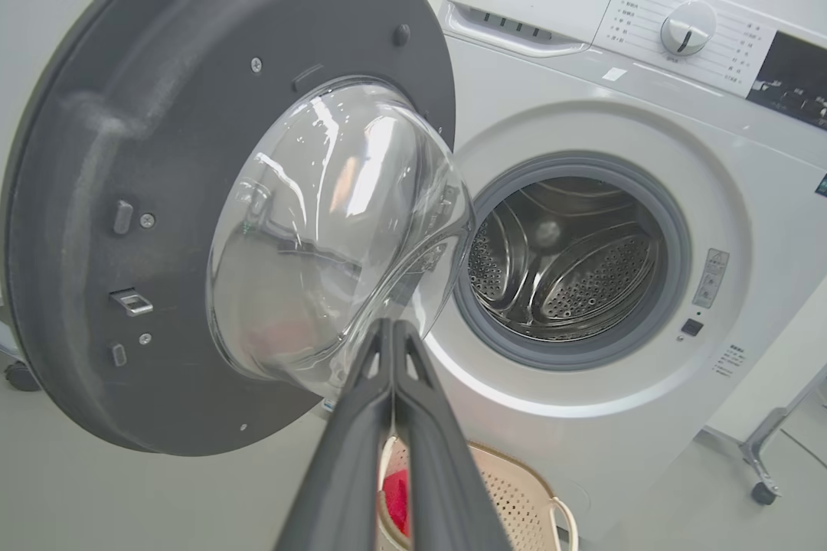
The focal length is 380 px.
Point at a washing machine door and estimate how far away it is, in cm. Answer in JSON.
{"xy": [100, 230], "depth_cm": 16.4}
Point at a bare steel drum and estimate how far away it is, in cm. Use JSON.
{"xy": [560, 268], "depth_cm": 86.1}
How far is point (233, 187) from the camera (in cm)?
21.6
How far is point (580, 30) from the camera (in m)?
0.42
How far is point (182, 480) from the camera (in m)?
0.55
